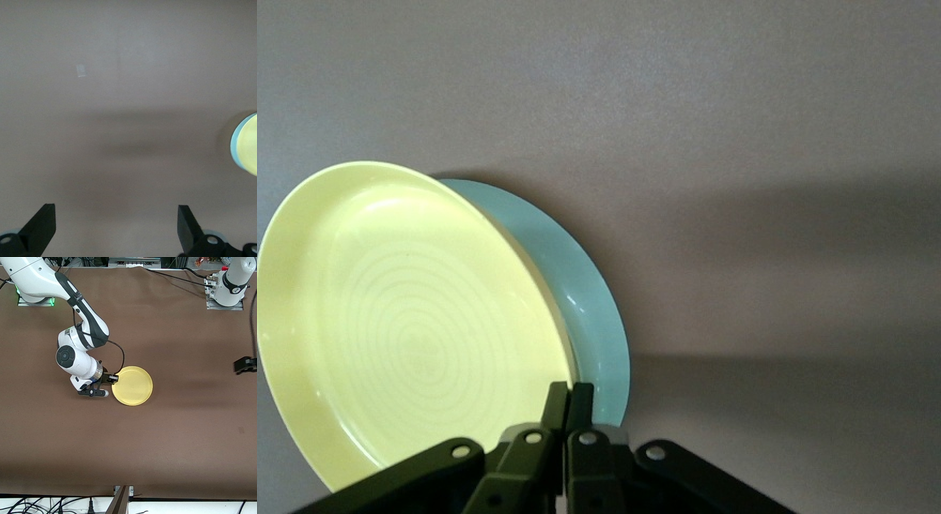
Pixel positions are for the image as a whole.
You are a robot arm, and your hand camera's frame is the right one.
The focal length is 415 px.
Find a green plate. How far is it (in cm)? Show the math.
Pixel: (590, 310)
Endpoints: (495, 187), (629, 397)
Apparent size = sqrt((629 - 495)**2 + (397 - 187)**2) = 249 px
Actual size ~ 11.4 cm
Depth = focal length * actual size / apparent size = 415 * 11.4 / 249 = 19.0 cm
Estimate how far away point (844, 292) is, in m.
0.158
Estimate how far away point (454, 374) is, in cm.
20.7
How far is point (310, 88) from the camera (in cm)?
21.5
